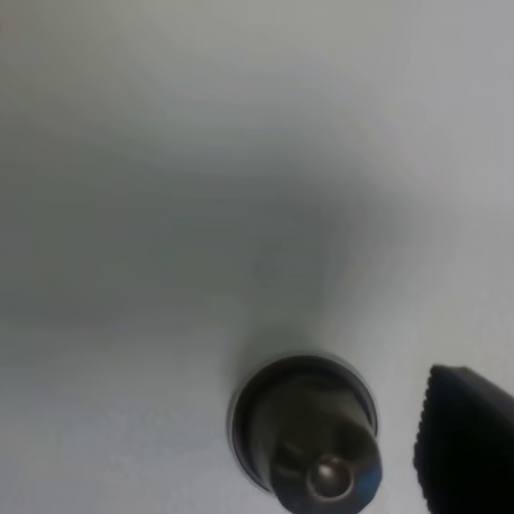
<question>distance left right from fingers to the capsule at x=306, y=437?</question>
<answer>right by 2.2 cm</answer>
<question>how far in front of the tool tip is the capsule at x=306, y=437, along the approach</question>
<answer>1.2 cm</answer>
